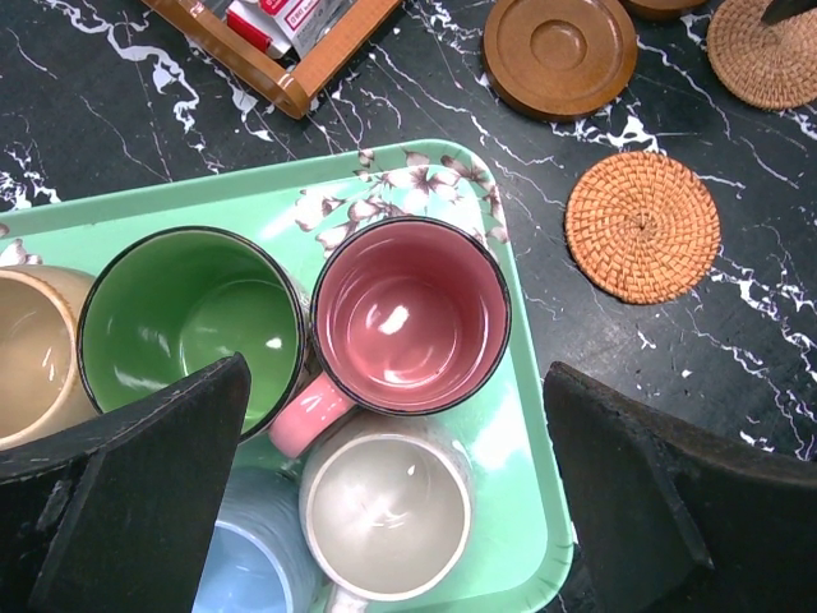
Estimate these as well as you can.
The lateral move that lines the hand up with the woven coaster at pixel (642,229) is 16.8 cm to the right.
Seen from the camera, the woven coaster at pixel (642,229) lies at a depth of 34.2 cm.
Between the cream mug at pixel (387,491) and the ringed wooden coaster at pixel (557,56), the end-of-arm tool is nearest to the cream mug.
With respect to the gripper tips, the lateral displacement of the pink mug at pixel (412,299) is 1.0 cm to the right.
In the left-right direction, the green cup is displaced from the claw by 12.2 cm to the left.
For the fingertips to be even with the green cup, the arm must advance 11.8 cm.
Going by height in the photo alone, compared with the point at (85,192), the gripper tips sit lower.
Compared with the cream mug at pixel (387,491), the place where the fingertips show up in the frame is higher.
